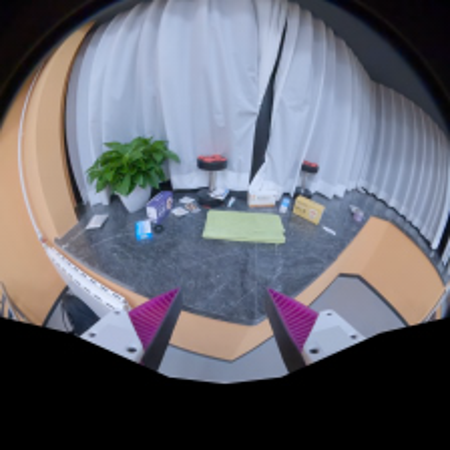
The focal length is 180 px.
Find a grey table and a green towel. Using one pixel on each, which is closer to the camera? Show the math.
Grey table: pixel (201, 272), depth ≈ 60.1 cm
Green towel: pixel (246, 230), depth ≈ 79.5 cm
Comparison: 60.1 < 79.5
Answer: grey table
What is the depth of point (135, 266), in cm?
59.0
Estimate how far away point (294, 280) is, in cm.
58.9
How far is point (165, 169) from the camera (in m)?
0.965
